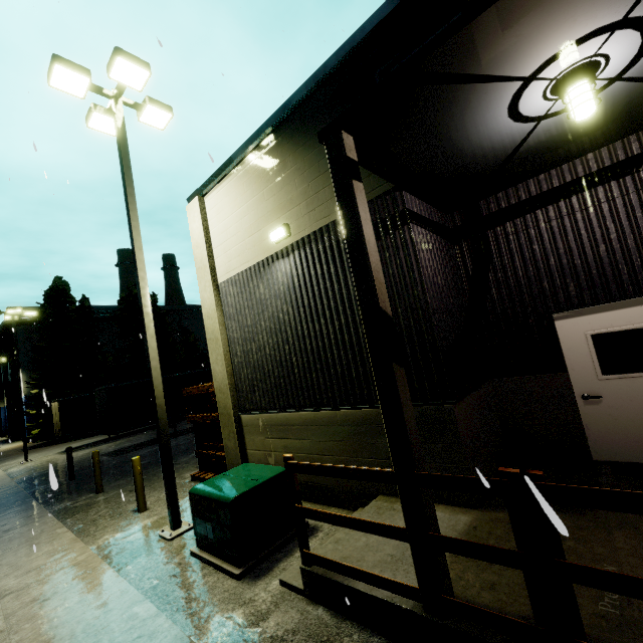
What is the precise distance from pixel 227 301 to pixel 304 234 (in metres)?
3.12

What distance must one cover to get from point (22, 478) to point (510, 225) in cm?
2268

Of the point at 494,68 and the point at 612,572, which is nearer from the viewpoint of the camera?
the point at 612,572

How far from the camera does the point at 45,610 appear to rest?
4551 millimetres

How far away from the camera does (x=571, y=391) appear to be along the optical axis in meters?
5.41

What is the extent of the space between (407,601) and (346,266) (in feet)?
15.3

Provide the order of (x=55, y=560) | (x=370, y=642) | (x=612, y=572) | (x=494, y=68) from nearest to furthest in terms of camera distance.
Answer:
(x=612, y=572), (x=494, y=68), (x=370, y=642), (x=55, y=560)

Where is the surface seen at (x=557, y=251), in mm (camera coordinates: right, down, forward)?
(3993, -1184, 5449)

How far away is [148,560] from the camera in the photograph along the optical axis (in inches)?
226

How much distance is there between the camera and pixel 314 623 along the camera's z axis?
3654mm

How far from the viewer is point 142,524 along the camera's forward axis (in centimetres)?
731

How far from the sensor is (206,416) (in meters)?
9.43

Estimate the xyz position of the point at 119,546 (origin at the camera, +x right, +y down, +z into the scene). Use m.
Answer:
(-4.10, 4.55, 6.52)

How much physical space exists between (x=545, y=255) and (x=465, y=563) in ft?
16.0

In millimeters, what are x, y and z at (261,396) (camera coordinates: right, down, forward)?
(-1425, 1784, 7664)

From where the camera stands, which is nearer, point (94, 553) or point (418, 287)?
point (418, 287)

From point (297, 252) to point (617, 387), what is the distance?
5.95 meters

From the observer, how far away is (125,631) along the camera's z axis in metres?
3.84

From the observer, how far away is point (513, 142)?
4.36 m

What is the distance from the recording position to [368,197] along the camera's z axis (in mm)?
5500

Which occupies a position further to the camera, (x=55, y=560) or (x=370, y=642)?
(x=55, y=560)

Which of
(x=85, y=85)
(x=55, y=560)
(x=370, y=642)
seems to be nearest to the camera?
(x=370, y=642)

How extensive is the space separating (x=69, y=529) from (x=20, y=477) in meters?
12.3
